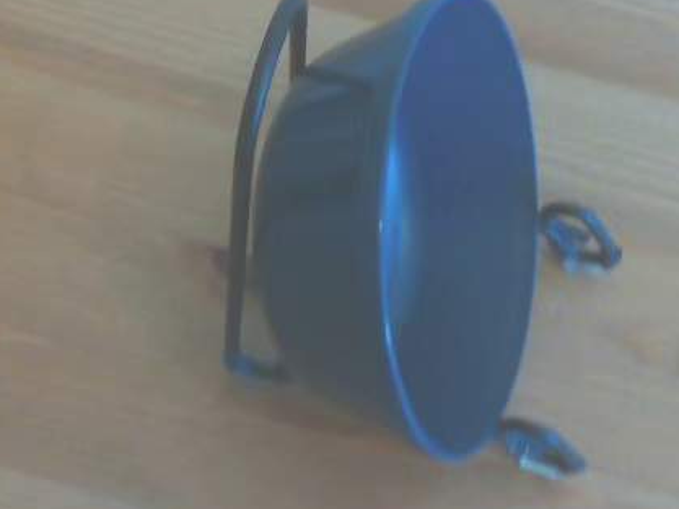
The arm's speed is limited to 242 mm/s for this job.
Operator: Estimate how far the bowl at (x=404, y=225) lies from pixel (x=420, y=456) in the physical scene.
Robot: Roughly 82 millimetres
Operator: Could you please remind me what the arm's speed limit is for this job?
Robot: The arm's speed limit is 242 mm/s.
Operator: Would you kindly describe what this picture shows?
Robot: A shiny metal cup or bowl with a thin handle is tipped towards the right on a wooden surface, with two small dark metal pieces at its right side.
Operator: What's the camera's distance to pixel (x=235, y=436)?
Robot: Roughly 327 millimetres
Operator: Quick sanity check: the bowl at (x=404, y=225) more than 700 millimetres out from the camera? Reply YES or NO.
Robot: NO
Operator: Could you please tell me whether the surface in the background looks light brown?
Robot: Yes, it does.
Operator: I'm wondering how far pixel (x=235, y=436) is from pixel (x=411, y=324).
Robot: Roughly 72 millimetres
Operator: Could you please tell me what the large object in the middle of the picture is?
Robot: It is a shiny, bowl-shaped metal cup with a thin handle.
